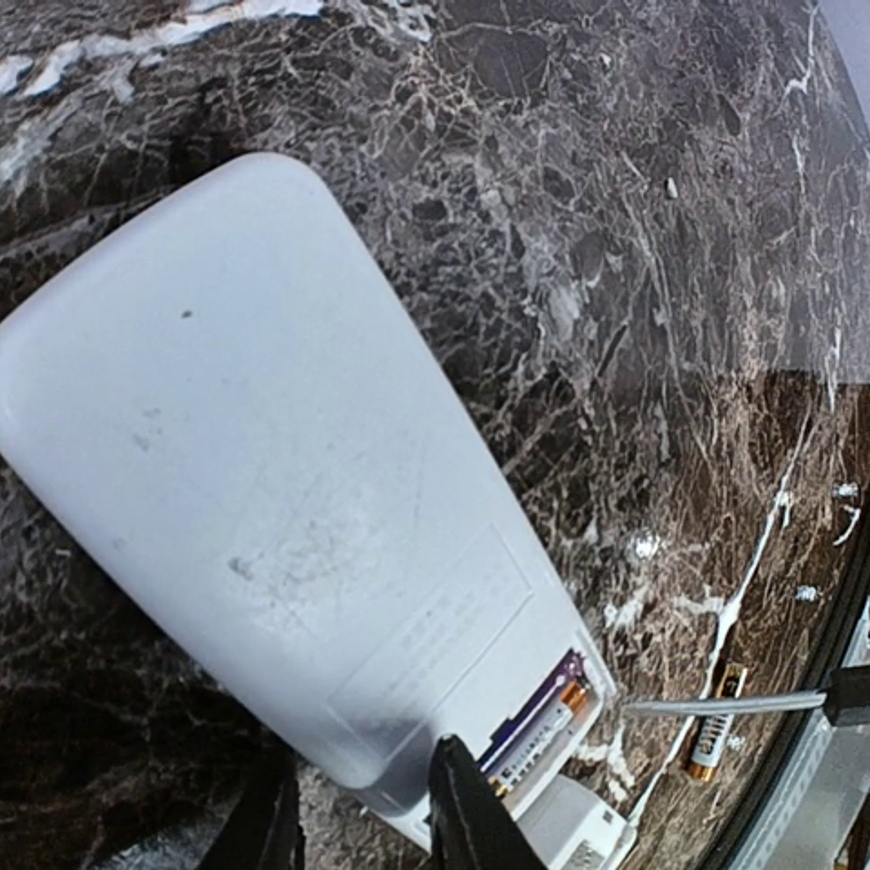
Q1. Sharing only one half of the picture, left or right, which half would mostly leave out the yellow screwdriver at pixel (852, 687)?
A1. Left

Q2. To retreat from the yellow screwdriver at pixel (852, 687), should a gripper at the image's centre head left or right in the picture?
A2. Left

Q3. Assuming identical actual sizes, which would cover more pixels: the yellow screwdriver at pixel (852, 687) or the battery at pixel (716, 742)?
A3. The yellow screwdriver

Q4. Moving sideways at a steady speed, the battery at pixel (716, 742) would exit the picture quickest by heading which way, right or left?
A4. Right

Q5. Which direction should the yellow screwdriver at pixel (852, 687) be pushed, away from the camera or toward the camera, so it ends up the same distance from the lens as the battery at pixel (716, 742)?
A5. Away from the camera

